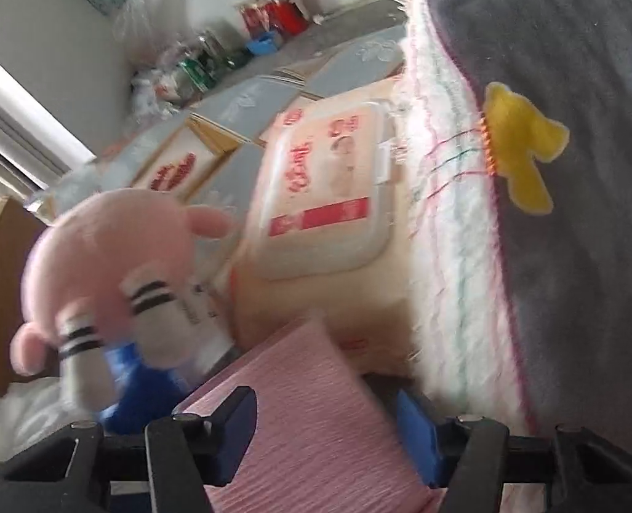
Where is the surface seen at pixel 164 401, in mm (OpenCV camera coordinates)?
(-82, 76, 229)

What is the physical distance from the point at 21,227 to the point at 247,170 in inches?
8.80

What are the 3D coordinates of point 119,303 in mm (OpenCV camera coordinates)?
(-90, 20, 196)

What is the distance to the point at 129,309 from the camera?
198 mm

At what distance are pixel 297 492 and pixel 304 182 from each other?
17.1cm

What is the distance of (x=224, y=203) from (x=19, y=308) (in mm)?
217

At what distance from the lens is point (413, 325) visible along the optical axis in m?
0.190

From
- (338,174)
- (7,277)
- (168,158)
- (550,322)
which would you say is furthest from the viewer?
(168,158)

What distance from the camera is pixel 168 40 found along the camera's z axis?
5.857 feet

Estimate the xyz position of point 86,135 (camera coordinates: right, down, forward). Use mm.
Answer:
(-892, -486, 1601)

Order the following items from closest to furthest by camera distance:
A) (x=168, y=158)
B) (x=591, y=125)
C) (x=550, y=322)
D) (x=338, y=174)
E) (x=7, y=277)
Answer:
(x=550, y=322), (x=591, y=125), (x=338, y=174), (x=7, y=277), (x=168, y=158)

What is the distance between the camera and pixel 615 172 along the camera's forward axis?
0.542ft

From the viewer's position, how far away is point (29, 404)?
0.253m

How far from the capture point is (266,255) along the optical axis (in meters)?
0.244

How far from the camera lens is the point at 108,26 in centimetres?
171.7

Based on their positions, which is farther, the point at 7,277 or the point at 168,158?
the point at 168,158

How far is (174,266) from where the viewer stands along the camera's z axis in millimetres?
214

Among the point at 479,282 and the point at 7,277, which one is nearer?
the point at 479,282

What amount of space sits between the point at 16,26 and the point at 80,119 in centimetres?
48.2

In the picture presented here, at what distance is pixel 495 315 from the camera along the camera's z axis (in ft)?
0.497

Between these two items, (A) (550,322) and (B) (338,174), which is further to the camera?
(B) (338,174)

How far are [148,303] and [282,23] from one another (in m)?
1.689

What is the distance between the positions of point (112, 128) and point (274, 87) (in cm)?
154.5
